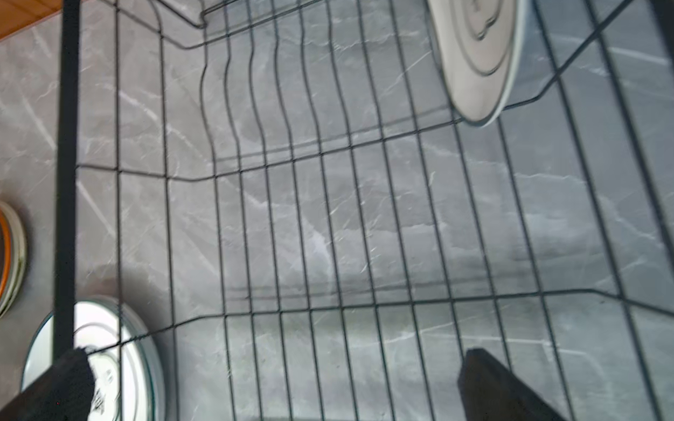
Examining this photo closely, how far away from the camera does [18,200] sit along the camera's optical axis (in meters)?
0.439

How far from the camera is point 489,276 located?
0.290 meters

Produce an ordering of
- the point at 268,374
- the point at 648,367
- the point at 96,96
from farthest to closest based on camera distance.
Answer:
the point at 96,96 → the point at 268,374 → the point at 648,367

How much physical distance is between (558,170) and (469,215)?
65mm

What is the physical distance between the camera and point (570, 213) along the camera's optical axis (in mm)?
279

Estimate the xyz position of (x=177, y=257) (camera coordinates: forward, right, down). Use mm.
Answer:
(362, -166, 45)

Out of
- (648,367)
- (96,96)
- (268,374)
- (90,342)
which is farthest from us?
(96,96)

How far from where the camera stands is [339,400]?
12.39 inches

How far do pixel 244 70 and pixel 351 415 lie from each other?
0.999ft

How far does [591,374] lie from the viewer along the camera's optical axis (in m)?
0.275

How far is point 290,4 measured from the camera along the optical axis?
33.9 centimetres

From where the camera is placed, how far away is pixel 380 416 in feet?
1.006

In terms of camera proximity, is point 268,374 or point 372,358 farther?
point 268,374

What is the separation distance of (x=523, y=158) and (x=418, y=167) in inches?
2.83

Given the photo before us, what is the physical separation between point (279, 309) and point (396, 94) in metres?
0.203

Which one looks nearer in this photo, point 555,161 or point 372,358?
point 555,161

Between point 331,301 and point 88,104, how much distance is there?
0.382m

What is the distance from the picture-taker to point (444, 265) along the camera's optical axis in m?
0.298

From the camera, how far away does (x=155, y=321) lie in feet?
1.203

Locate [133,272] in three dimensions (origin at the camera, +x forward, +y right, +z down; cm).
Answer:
(37.8, -22.4, 6.4)

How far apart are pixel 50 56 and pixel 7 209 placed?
0.206 meters

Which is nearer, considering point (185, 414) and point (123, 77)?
point (185, 414)

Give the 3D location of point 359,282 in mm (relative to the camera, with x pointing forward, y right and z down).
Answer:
(313, 15, 53)
